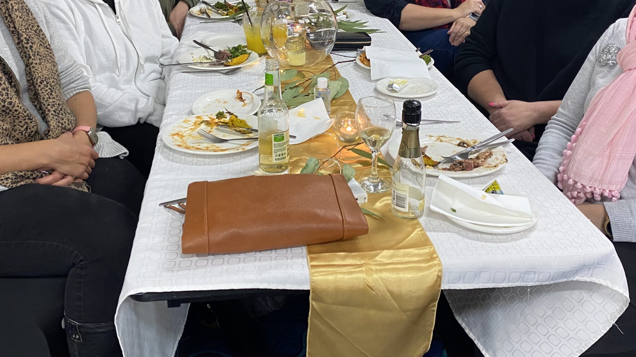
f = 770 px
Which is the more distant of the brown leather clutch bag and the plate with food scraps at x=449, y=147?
the plate with food scraps
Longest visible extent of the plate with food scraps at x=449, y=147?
roughly 0.8 ft
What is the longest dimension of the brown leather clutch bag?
roughly 0.9 ft
